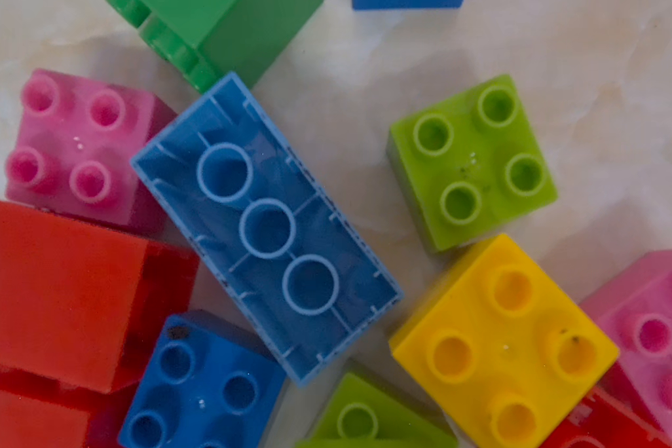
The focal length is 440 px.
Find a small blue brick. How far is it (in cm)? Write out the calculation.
Location: (293, 264)
Opposite edges: (179, 116), (352, 341)
Apparent span = √((352 − 179)² + (341 − 116)²) = 284 px
Actual span ≈ 6.3 cm
Depth = focal length × actual span ÷ apparent span = 440 × 6.3 ÷ 284 = 9.8 cm
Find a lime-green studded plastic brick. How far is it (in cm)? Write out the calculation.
Location: (464, 152)
Opposite edges: (404, 192), (534, 136)
Apparent span = √((534 − 404)² + (192 − 136)²) = 142 px
Actual span ≈ 3.3 cm
Depth = focal length × actual span ÷ apparent span = 440 × 3.3 ÷ 142 = 10.2 cm
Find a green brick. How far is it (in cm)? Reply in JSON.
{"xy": [367, 409], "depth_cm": 10.7}
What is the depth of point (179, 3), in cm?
9.6
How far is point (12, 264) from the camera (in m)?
0.095
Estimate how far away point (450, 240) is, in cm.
10.4
